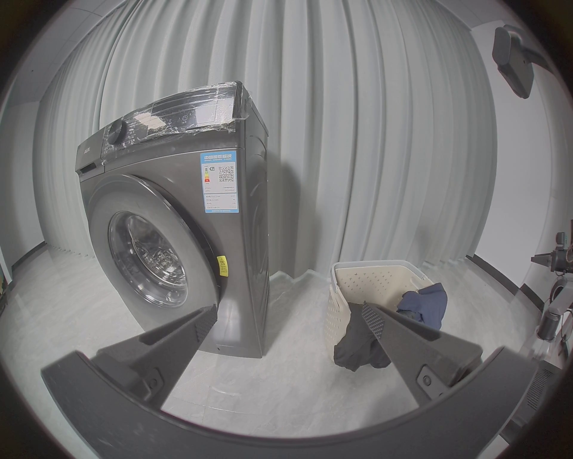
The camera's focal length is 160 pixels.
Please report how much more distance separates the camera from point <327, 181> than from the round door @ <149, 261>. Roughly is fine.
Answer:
0.39 metres more distance.
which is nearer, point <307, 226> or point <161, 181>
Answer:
It looks like point <161, 181> is nearer.
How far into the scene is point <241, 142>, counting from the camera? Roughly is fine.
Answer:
It's 0.24 metres away.
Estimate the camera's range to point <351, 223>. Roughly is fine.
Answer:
I'd say 0.91 metres.
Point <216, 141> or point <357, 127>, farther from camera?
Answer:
Point <357, 127> is farther.
